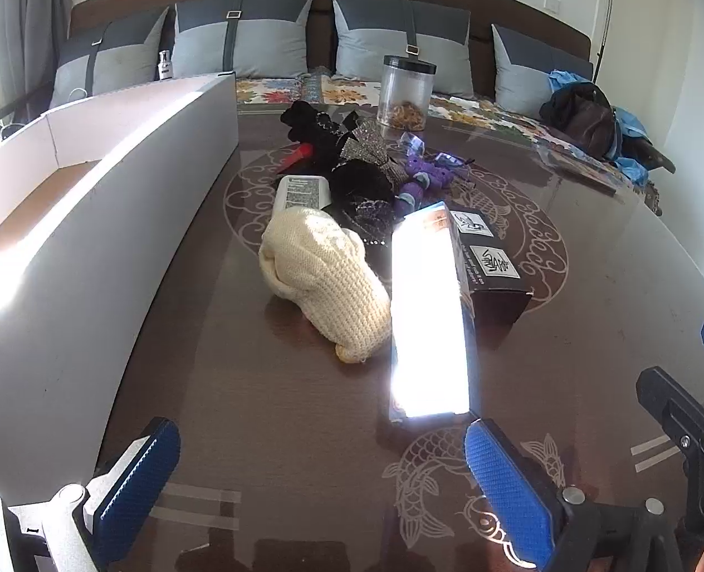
- closest to lens, pixel (177,83) or the long blue-and-white box at (429,321): the long blue-and-white box at (429,321)
- less depth (pixel (247,454) vs the long white open box at (67,249)): the long white open box at (67,249)
- 3D distance between the long blue-and-white box at (429,321) and the black box at (493,274): 0.07m
- which farther pixel (390,308) or the white tube at (301,194): the white tube at (301,194)
- camera-to-purple plush toy at (426,179) distance: 0.33m
- the black box at (493,274) observed depth: 0.21m
- distance between the purple plush toy at (426,179) and pixel (538,396): 0.23m
